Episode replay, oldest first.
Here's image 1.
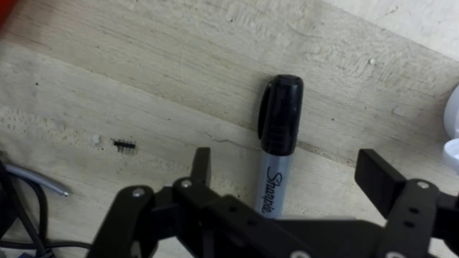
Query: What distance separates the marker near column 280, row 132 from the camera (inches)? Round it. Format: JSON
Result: {"estimate_in": 7}
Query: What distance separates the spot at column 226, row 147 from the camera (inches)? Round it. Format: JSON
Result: {"estimate_in": 8}
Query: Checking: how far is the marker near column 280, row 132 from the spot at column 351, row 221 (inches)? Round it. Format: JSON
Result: {"estimate_in": 3}
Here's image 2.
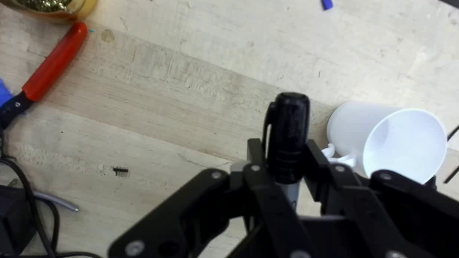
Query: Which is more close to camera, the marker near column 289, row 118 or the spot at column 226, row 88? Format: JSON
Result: {"estimate": "marker near column 289, row 118"}
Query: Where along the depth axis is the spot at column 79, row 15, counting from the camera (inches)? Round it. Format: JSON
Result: {"estimate_in": 10}
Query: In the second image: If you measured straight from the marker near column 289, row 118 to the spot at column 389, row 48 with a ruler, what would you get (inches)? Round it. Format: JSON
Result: {"estimate_in": 8}
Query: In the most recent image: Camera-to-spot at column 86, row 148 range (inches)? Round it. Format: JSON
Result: {"estimate_in": 11}
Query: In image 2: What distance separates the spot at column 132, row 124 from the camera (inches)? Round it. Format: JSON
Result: {"estimate_in": 11}
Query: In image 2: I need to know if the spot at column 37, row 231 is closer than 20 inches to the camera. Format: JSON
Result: {"estimate": true}
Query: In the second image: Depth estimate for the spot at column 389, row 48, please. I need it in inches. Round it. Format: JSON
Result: {"estimate_in": 11}
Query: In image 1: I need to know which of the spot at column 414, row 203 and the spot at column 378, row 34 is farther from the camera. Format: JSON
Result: {"estimate": "spot at column 378, row 34"}
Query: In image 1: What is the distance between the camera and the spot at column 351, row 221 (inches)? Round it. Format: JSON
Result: {"estimate_in": 4}
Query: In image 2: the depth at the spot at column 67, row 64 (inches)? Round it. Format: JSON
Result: {"estimate_in": 10}
